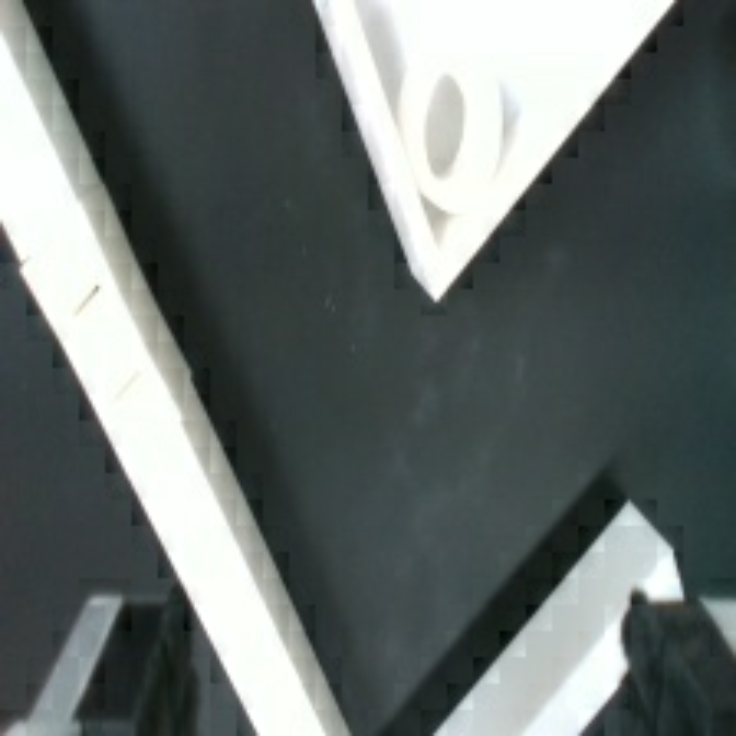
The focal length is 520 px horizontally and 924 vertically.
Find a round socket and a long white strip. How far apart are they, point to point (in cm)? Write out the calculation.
Round socket: at (445, 133), depth ≈ 20.2 cm
Long white strip: at (133, 363), depth ≈ 16.9 cm
Offset across the image ≈ 11.7 cm
Depth offset = 20.2 - 16.9 = 3.3 cm
Straight-line distance = sqrt(offset across the image^2 + depth offset^2) = sqrt(11.7^2 + 3.3^2) = 12.2 cm
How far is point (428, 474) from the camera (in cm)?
23.2
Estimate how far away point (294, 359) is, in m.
0.210
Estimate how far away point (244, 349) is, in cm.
20.6
